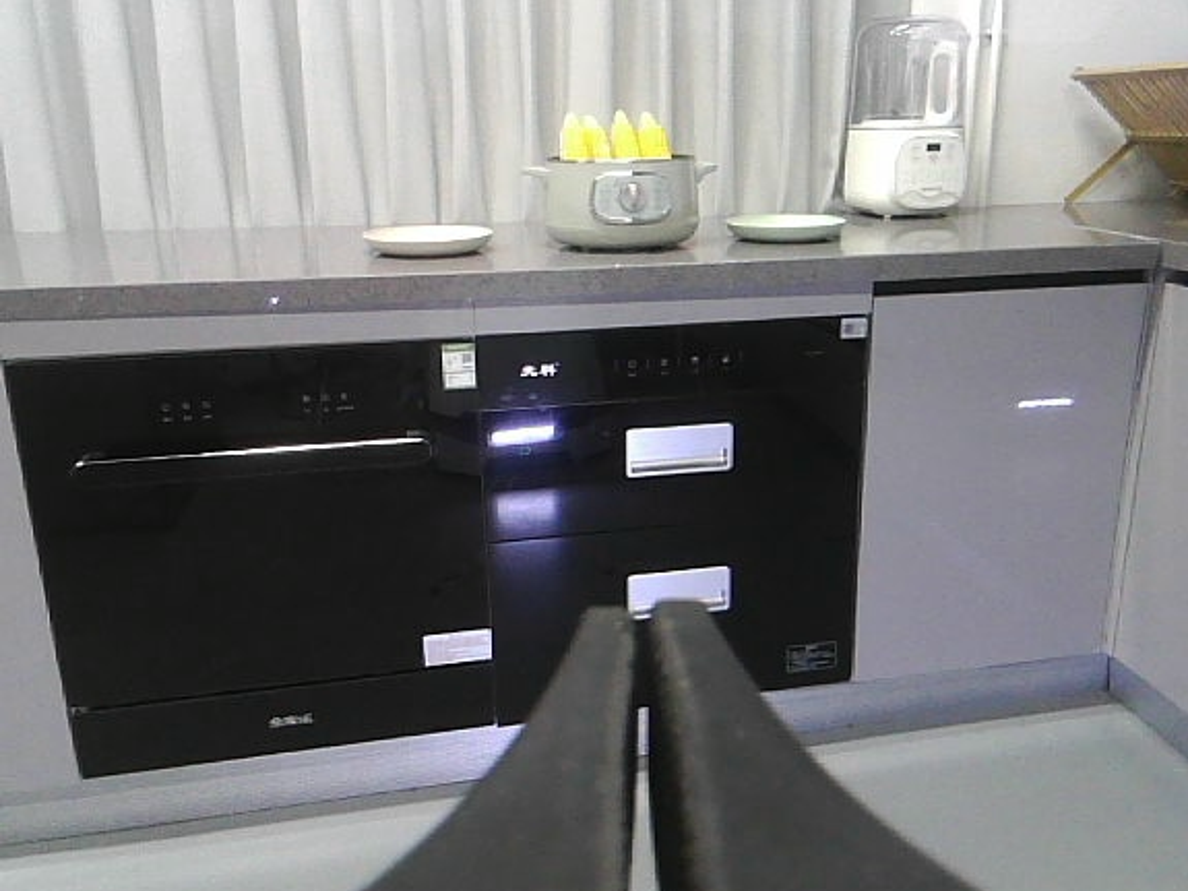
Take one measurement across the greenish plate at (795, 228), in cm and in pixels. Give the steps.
Real span ≈ 19.3 cm
Edges: (728, 228), (841, 228)
Apparent span = 841 - 728 = 113 px
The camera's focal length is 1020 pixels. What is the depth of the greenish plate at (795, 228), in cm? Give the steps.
Depth = focal length * real span / apparent span = 1020 * 19.3 / 113 = 174.2 cm
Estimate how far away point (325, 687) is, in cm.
150.9
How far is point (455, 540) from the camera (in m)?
1.483
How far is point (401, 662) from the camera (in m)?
1.523
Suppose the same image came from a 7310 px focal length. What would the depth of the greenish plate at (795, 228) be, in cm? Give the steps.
Depth = focal length * real span / apparent span = 7310 * 19.3 / 113 = 1248.5 cm
